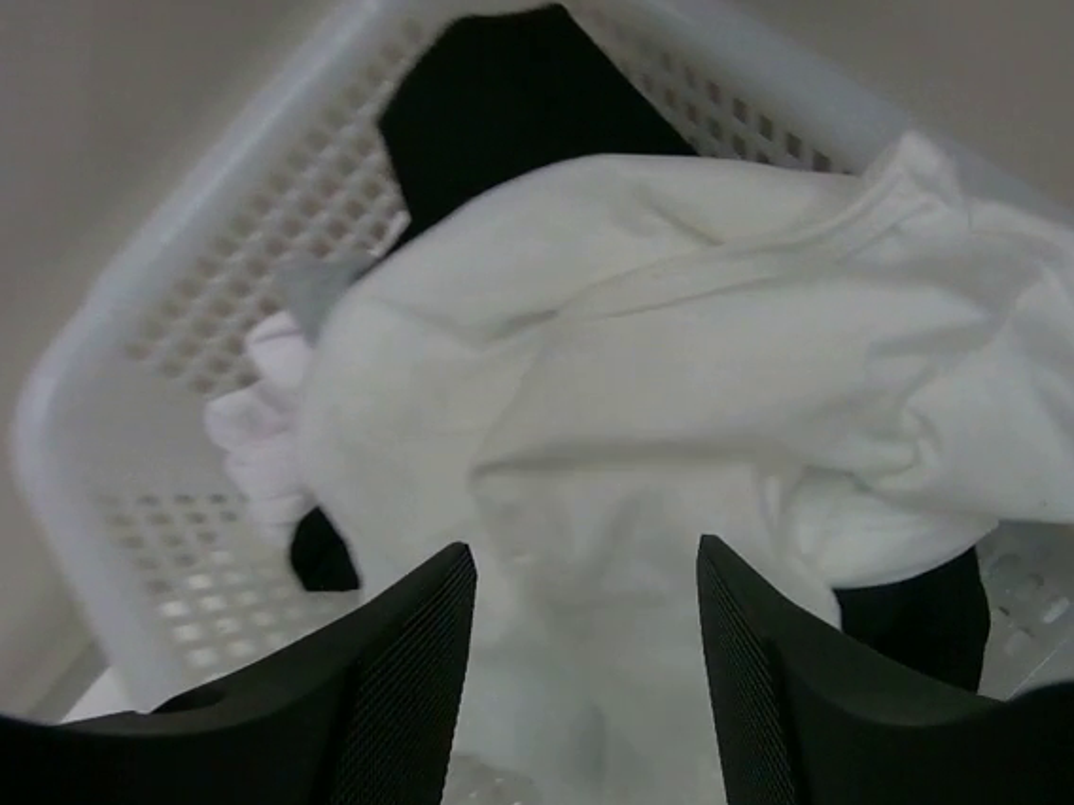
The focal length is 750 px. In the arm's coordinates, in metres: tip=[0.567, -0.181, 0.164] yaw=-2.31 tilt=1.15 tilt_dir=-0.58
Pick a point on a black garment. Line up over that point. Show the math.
Black garment: pixel (515, 95)
Going straight down, the gripper lands at: (639, 573)
Offset right in the image ≈ -0.028 m
Offset up in the image ≈ 0.134 m
Image right, in the arm's axes = (cos(yaw), sin(yaw)) = (cos(-2.31), sin(-2.31)) = (-0.674, -0.739)
Image up, in the arm's axes = (-sin(yaw), cos(yaw)) = (0.739, -0.674)
Move = offset right * image right + offset up * image up = -0.028 * (-0.674, -0.739) + 0.134 * (0.739, -0.674) = (0.118, -0.070) m
New position = tip + move = (0.567, -0.181) + (0.118, -0.070) = (0.685, -0.251) m
Length of the move = sqrt(0.118^2 + (-0.070)^2) = 0.137 m
Lined up already (within 0.02 m)? 0.137 >= 0.02, so no
